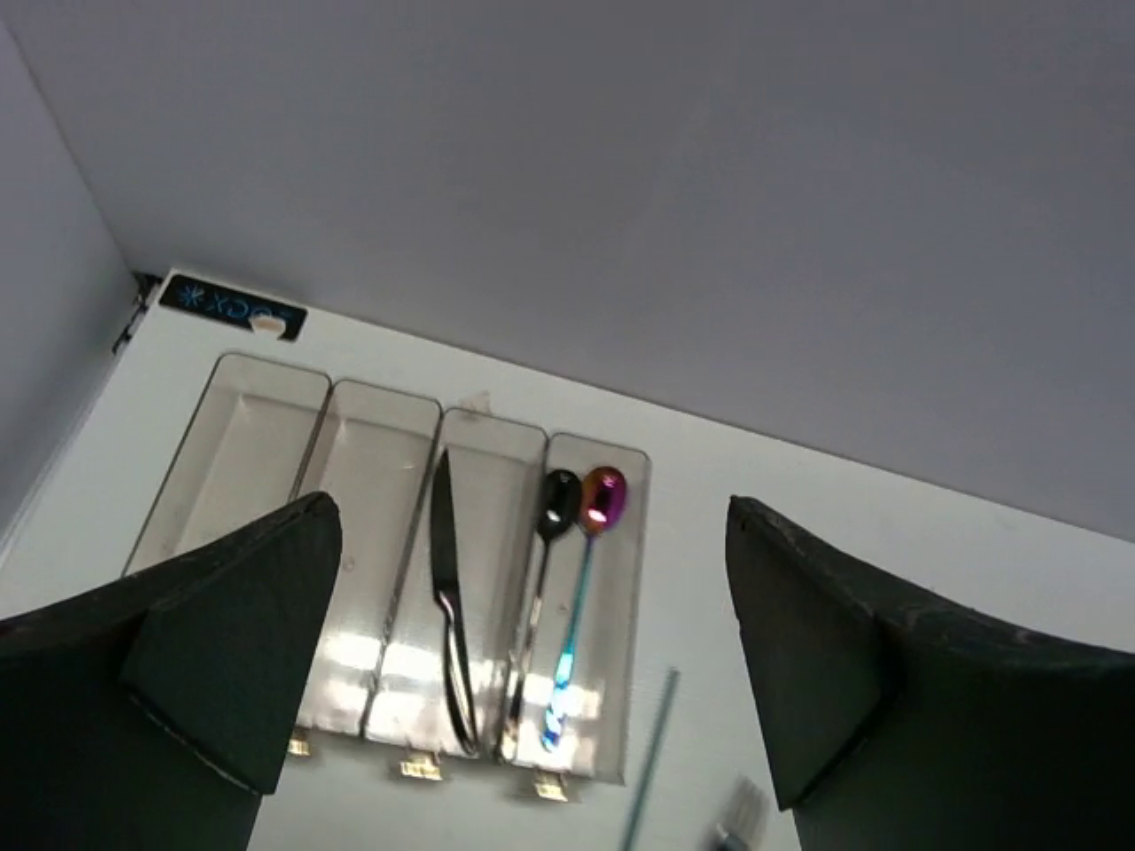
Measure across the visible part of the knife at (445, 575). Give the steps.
Actual size ≈ 20.1 cm
Edge pixels: (435, 469), (464, 752)
Apparent size = √((464 − 435)² + (752 − 469)²) = 284 px
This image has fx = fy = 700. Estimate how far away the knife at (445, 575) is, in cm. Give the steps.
Depth = focal length × actual size ÷ apparent size = 700 × 20.1 ÷ 284 = 49.5 cm
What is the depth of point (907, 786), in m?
0.071
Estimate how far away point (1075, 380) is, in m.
0.492
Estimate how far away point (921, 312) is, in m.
0.462
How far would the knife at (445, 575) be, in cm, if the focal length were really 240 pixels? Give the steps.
Depth = focal length × actual size ÷ apparent size = 240 × 20.1 ÷ 284 = 17.0 cm
